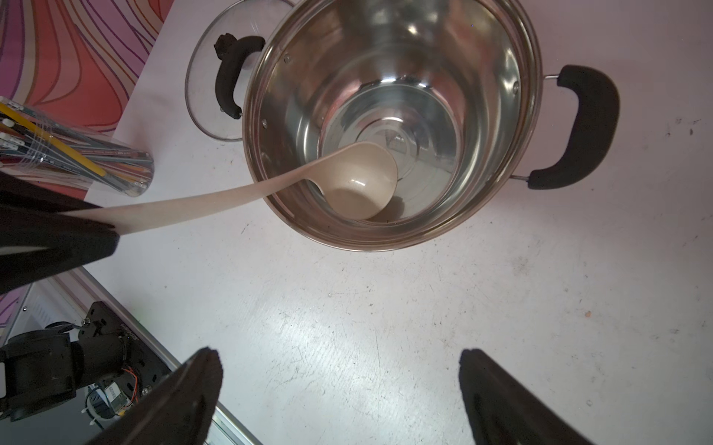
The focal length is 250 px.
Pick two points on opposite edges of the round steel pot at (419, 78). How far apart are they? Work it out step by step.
Physical size ≈ 25.9 cm
Opposite edges: (243, 125), (534, 125)
Size in pixels = 534 − 243 = 291 px
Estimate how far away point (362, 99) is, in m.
0.35
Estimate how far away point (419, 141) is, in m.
0.33
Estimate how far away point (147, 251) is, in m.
0.44
